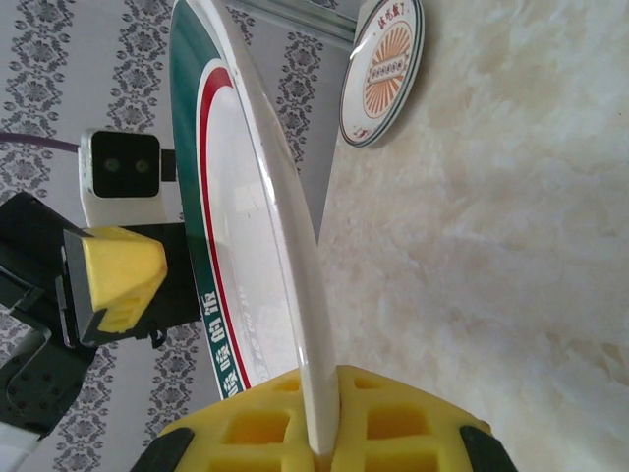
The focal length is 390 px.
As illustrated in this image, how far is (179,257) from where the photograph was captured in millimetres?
253

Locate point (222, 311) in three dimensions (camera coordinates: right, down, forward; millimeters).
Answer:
(-48, 37, 203)

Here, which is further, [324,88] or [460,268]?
[324,88]

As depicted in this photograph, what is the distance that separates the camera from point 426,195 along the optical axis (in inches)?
16.30

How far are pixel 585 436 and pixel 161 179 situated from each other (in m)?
0.31

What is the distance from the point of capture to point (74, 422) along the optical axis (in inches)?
25.41

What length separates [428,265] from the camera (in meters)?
0.39

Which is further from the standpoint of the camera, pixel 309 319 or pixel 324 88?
pixel 324 88

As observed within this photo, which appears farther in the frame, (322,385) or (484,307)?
(484,307)

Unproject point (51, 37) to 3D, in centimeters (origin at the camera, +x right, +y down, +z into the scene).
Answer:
(-39.7, -30.5, 57.7)

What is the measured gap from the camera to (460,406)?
0.32 meters

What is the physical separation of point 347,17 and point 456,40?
1.188 feet

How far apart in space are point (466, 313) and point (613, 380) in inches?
4.81

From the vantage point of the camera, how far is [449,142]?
1.280 feet

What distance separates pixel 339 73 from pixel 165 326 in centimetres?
64.1

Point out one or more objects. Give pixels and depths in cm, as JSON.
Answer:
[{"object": "held plate", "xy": [236, 217], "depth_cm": 16.8}, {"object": "orange-centred plate", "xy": [381, 74], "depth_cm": 53.0}]

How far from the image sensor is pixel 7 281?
26.7cm

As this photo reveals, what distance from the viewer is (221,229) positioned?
7.33 inches
